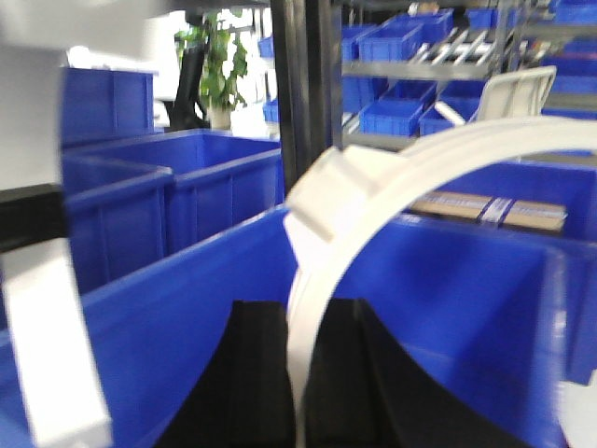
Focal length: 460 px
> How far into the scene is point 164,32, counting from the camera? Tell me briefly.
It's 183 millimetres away.
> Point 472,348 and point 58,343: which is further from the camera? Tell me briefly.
Point 472,348 is farther.
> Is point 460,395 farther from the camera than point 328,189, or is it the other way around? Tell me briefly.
Point 460,395 lies farther out.
